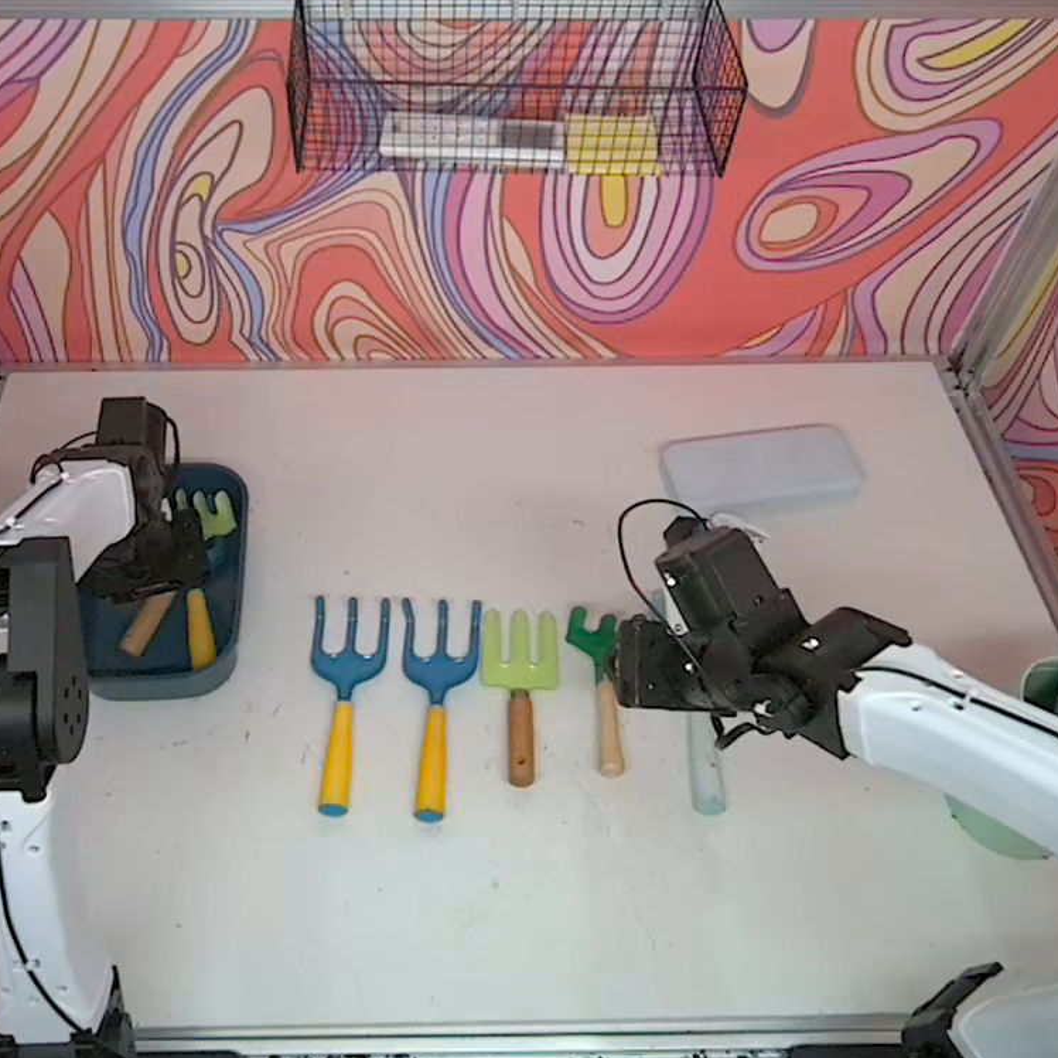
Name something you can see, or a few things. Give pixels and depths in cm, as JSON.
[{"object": "blue fork yellow handle", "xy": [437, 671], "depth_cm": 97.7}, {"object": "translucent plastic lidded box", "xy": [751, 467], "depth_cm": 110.6}]
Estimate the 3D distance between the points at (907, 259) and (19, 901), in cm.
107.4
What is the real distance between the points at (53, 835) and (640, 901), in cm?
49.4
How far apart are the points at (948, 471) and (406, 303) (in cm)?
63.3
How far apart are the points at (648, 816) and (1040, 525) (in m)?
0.59
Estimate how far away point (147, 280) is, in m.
1.18
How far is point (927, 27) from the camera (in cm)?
96.0
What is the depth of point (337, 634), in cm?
100.0
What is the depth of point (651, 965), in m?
0.82
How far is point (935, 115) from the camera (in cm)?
102.7
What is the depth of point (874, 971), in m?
0.83
